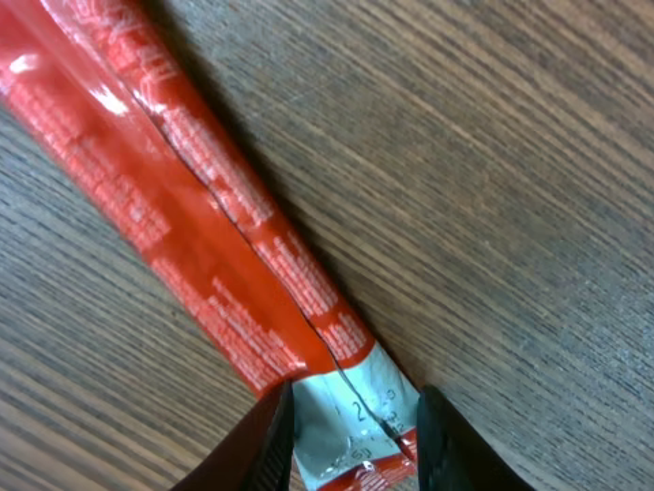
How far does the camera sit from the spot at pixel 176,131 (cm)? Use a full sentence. In this image, the depth of the spot at pixel 176,131 is roughly 8.2 centimetres.
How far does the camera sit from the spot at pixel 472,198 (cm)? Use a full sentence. In this image, the depth of the spot at pixel 472,198 is roughly 8.4 centimetres.
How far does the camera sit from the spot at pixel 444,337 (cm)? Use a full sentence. In this image, the depth of the spot at pixel 444,337 is roughly 9.2 centimetres.
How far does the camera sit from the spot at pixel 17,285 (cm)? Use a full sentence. In this image, the depth of the spot at pixel 17,285 is roughly 10.2 centimetres.
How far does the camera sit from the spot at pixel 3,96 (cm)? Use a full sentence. In this image, the depth of the spot at pixel 3,96 is roughly 8.5 centimetres.
